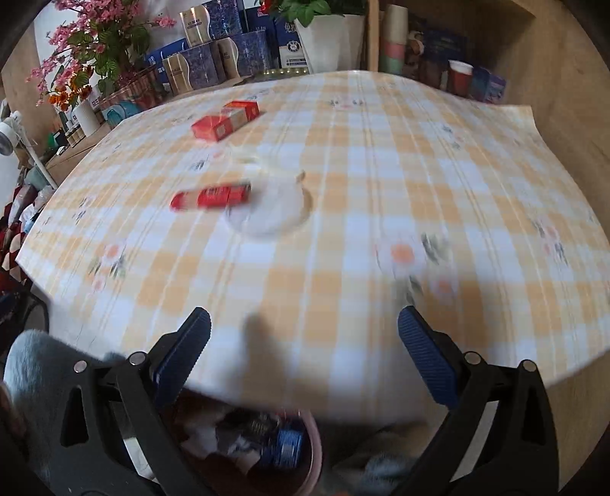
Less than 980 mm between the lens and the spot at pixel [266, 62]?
Yes
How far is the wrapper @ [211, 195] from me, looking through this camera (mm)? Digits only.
188
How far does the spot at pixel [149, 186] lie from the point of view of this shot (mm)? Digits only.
239
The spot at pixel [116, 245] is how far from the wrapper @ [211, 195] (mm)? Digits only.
124
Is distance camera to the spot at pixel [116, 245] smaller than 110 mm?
No
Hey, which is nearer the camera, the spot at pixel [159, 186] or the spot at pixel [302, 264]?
spot at pixel [302, 264]
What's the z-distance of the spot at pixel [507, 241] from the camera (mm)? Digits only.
156
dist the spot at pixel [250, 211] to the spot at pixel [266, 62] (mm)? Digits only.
695
